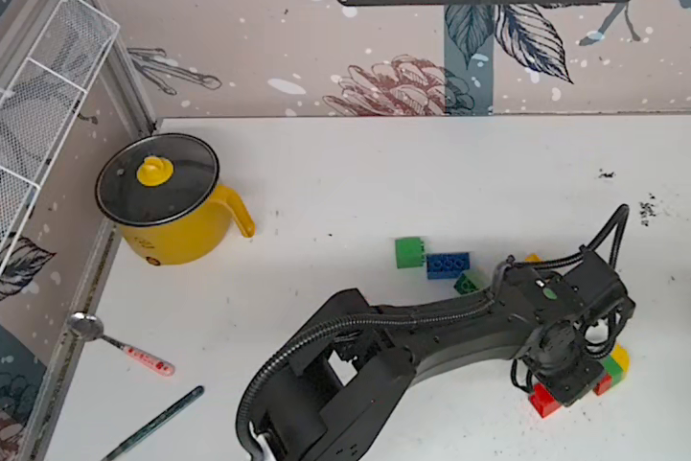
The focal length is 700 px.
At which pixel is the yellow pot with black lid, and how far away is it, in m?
(164, 194), 1.008 m
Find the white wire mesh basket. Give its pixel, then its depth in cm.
(28, 126), 94.9 cm
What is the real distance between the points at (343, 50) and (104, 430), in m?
0.660
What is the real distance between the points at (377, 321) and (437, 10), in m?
0.683
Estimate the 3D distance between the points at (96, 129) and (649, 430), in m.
0.953
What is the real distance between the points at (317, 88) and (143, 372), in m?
0.544
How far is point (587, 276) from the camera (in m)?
0.750
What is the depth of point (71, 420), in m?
0.901
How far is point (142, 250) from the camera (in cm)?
101.1
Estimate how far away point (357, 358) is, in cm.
57.3
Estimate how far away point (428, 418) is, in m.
0.902
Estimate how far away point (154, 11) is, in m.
1.115
